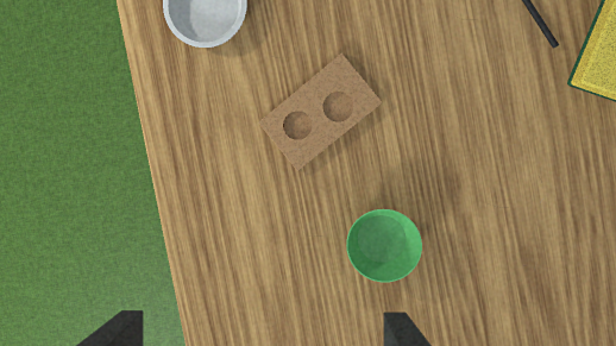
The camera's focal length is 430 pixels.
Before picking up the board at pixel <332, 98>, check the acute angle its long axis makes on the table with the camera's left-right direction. 39°
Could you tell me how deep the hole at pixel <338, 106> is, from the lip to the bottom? 5 millimeters
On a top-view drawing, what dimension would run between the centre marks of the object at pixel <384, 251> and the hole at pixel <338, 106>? 126 millimeters
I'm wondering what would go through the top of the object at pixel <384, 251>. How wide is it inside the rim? 62 millimeters
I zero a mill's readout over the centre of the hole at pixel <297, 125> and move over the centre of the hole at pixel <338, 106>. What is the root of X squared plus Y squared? 40 millimeters
